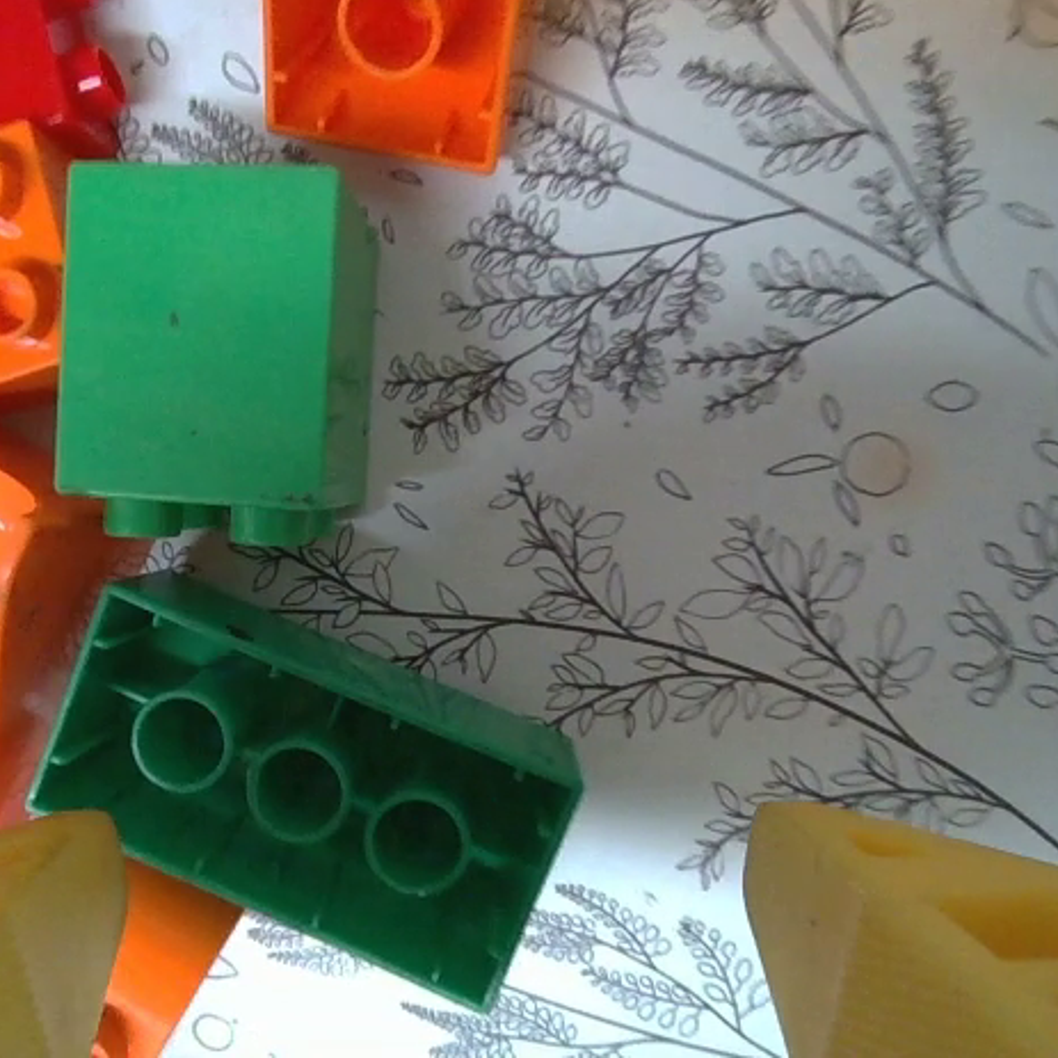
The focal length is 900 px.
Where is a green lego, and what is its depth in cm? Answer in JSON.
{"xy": [268, 762], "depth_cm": 11.1}
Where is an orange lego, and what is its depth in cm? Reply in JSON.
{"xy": [389, 53], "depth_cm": 11.3}
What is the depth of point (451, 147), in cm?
11.7
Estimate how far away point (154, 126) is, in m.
0.13
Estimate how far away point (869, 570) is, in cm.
12.4
